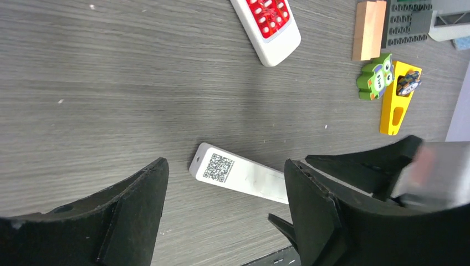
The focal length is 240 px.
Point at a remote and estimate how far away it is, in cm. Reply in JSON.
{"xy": [265, 15], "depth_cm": 23.0}
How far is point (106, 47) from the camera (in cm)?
18.3
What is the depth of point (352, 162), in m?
0.23
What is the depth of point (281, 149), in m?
0.31
